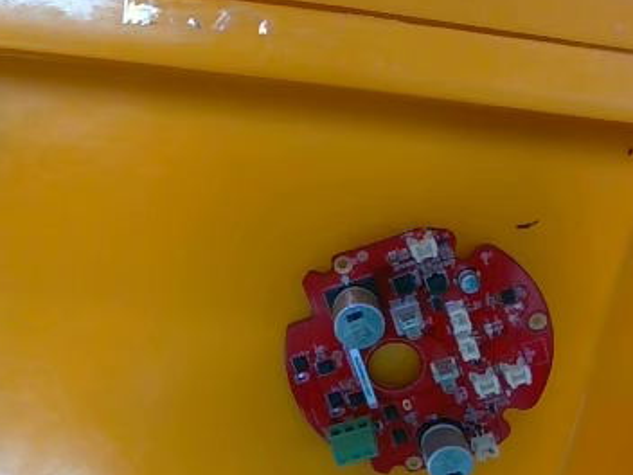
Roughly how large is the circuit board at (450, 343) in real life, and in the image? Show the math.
Real size ≈ 9.1 cm
Edges: (288, 371), (551, 327)
Size in the image = √((551 − 288)² + (371 − 327)²) = 267 px
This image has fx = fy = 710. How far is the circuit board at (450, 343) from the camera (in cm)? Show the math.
Distance = focal length × real size ÷ size in the image = 710 × 9.1 ÷ 267 = 24.2 cm
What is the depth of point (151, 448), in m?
0.260
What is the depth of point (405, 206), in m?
0.236
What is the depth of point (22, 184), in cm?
22.3
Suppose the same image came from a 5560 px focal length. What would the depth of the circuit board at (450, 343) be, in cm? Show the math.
Distance = focal length × real size ÷ size in the image = 5560 × 9.1 ÷ 267 = 189.5 cm
